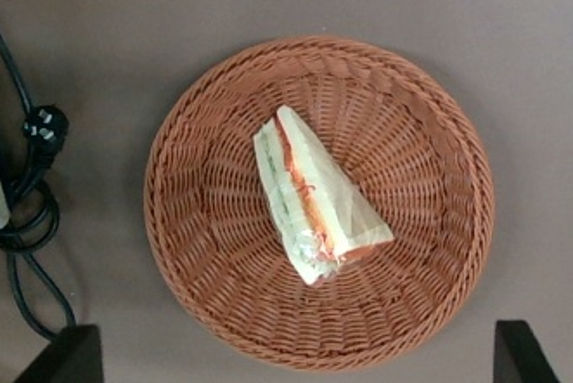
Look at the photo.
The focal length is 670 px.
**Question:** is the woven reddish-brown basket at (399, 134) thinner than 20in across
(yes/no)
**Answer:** Yes.

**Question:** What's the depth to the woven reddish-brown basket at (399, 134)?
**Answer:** 583mm.

